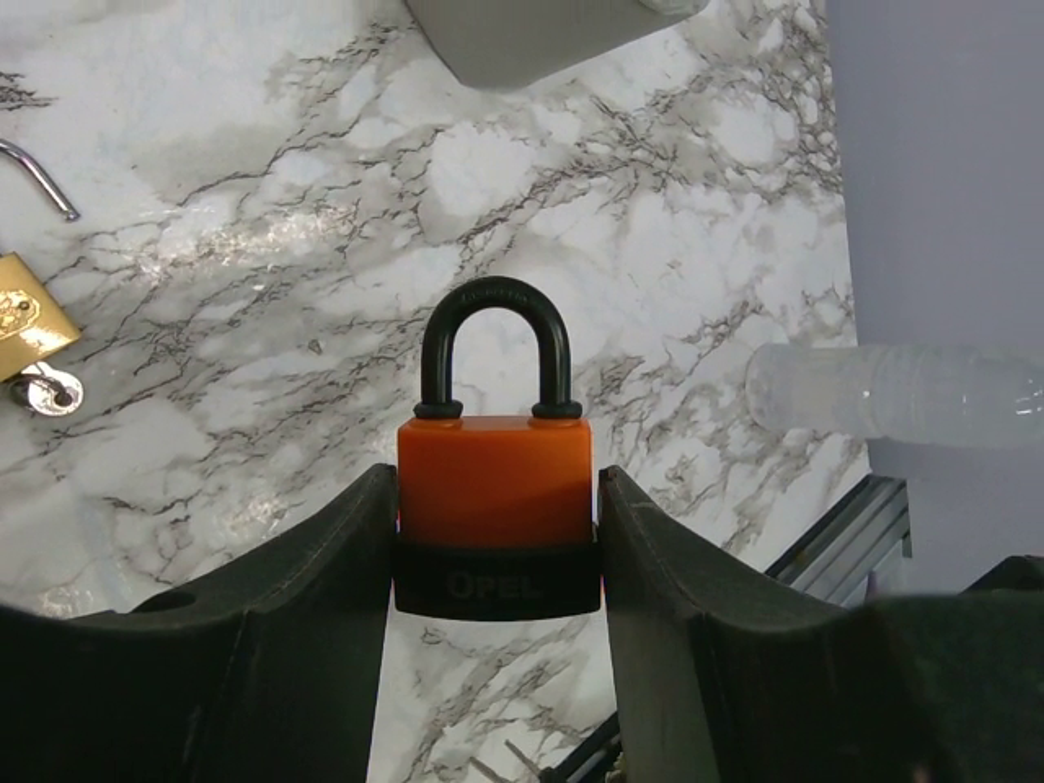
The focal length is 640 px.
Prompt: Looking at this picture, how long is the orange padlock @ (493, 465)? No need to be exact. Reply in plain English.
Response: Looks like 7cm.

Prompt: Could you work out the distance between the orange padlock @ (493, 465) and the brass padlock @ (25, 327)? No need to be exact. Reply in plain English.
Response: Close to 17cm.

Prompt: To grasp the orange padlock @ (493, 465), what opening width is needed? No need to be exact. Reply in plain English.
Response: Close to 4cm.

Prompt: quick check: the orange padlock @ (493, 465) or the brass padlock @ (25, 327) closer to cam? Reply in plain English.
Response: The orange padlock is closest.

